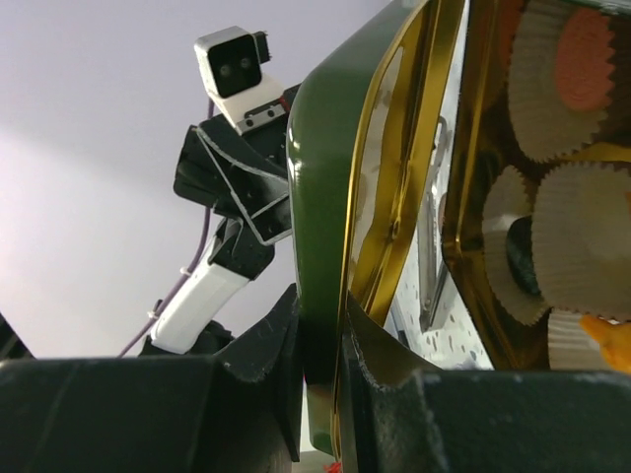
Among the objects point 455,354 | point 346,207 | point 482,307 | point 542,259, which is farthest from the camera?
point 455,354

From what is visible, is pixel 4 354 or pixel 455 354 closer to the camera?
pixel 455 354

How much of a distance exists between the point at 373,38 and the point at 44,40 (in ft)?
2.334

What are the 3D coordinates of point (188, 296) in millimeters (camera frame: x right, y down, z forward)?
(-163, 65, 468)

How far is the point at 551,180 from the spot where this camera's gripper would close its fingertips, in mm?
122

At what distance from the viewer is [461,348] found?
415mm

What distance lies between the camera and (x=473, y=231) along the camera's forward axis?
0.860 feet

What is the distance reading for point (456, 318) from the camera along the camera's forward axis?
16.79 inches

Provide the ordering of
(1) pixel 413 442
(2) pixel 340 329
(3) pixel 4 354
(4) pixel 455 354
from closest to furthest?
1. (1) pixel 413 442
2. (2) pixel 340 329
3. (4) pixel 455 354
4. (3) pixel 4 354

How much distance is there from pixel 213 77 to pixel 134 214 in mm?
572

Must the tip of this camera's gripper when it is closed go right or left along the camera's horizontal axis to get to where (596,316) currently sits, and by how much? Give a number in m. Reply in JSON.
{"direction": "right", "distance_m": 0.114}

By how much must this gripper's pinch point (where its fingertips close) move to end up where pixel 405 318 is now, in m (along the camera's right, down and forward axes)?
(0.160, 0.129, 0.598)

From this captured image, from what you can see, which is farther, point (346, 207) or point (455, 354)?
point (455, 354)

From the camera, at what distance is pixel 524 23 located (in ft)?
0.583

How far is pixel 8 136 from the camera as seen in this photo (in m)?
0.672

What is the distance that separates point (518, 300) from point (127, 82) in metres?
0.669

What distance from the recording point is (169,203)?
770 millimetres

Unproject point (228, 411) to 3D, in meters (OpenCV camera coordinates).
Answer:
(-0.011, 0.019, 0.043)

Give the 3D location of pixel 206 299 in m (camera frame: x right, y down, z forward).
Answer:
(-0.142, 0.068, 0.470)

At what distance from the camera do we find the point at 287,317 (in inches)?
4.06

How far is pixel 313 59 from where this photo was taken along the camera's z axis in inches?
25.07

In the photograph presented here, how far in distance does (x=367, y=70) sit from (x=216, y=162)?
21.4cm

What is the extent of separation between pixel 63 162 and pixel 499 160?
29.99 inches

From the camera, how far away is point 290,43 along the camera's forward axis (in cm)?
62.0

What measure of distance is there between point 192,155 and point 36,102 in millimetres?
488

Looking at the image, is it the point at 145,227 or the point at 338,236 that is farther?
the point at 145,227

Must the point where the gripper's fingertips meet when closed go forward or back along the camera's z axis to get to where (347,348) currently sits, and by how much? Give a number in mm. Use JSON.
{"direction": "back", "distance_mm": 65}
